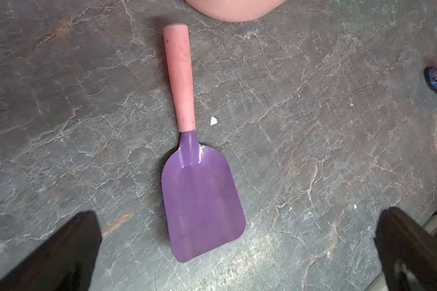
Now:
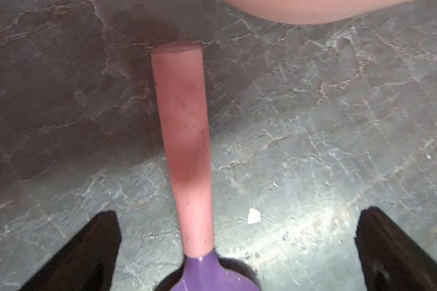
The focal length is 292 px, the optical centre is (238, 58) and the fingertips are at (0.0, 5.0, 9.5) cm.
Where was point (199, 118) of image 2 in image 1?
[188, 58]
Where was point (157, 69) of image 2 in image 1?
[167, 33]
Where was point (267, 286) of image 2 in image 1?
[224, 155]
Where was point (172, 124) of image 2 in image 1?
[176, 59]
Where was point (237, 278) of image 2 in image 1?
[208, 148]
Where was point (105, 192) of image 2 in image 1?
[134, 104]
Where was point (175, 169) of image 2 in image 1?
[175, 83]
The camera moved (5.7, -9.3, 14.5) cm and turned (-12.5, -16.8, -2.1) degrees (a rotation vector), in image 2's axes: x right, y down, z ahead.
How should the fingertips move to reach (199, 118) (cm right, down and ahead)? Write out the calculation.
Match in image 1: (188, 58)
Lens distortion: small
Without the rotation = (188, 58) rotated by (12.5, 16.8, 2.1) degrees = (276, -7)
Shift in y = -7 - 118 = -125 px
Pixels from centre = -7 - 58 = -65 px
Depth = (focal length * move down - pixels from centre * move ahead) / shift = (292 * (-9.3) - (-65) * 14.5) / (-125) = (-2715.6 - (-942.5)) / (-125) = -1773.1 / (-125) = 14.2 cm
Right of the camera ≈ -1.9 cm
Down from the camera ≈ 2.7 cm
Offset = (right, down, depth) - fingertips = (-1.9, 2.7, 14.2) - (0.0, 5.0, 9.5) = (-1.9, -2.3, 4.7) cm
Would the fingertips close on that exact spot? no
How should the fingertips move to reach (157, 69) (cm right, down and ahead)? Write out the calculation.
Match in image 1: (167, 33)
Lens distortion: small
Without the rotation = (167, 33) rotated by (12.5, 16.8, 2.1) degrees = (255, -33)
Shift in y = -33 - 69 = -102 px
Pixels from centre = -33 - 58 = -91 px
Depth = (focal length * move down - pixels from centre * move ahead) / shift = (292 * (-9.3) - (-91) * 14.5) / (-102) = (-2715.6 - (-1319.5)) / (-102) = -1396.1 / (-102) = 13.7 cm
Right of the camera = (x - centre x) * depth / focal length = (157 - 238) * 13.7 / 292 = -3.8 cm
Down from the camera = (y - centre y) * depth / focal length = (69 - 58) * 13.7 / 292 = 0.5 cm
Offset = (right, down, depth) - fingertips = (-3.8, 0.5, 13.7) - (0.0, 5.0, 9.5) = (-3.8, -4.5, 4.2) cm
Would the fingertips close on that exact spot? no
